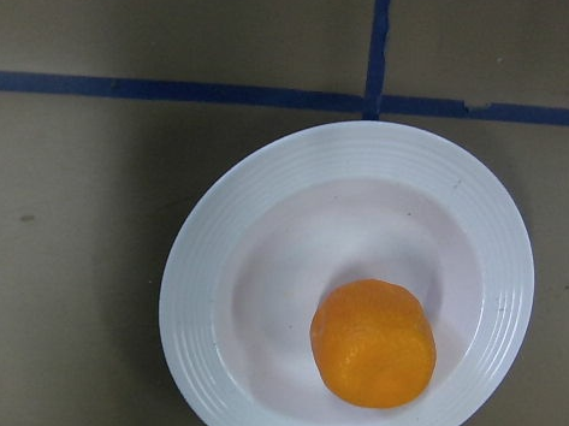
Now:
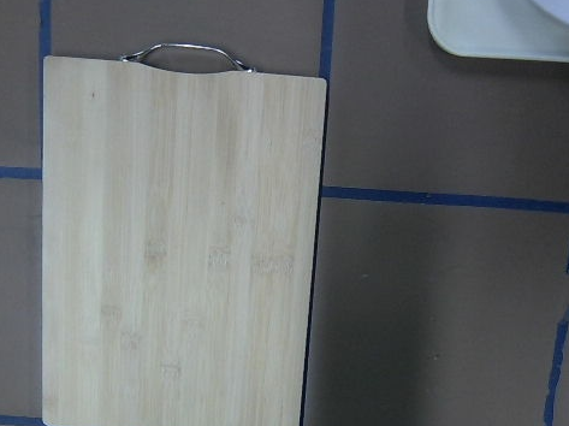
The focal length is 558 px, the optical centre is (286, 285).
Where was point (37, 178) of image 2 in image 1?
out of view
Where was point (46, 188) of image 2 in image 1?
out of view
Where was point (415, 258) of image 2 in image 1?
[111, 189]
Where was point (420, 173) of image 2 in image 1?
[99, 43]
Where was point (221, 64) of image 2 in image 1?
out of view
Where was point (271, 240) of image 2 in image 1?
out of view
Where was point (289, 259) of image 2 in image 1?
out of view
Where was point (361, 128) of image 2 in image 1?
out of view
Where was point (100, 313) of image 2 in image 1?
out of view
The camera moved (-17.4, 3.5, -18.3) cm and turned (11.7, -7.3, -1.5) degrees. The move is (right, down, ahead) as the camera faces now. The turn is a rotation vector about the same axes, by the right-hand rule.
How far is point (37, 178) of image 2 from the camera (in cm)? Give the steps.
Match in image 1: out of view, so can't triangulate
Estimated depth ≈ 50.1 cm
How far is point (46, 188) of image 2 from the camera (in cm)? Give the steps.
Match in image 1: out of view, so can't triangulate
Estimated depth ≈ 49.8 cm
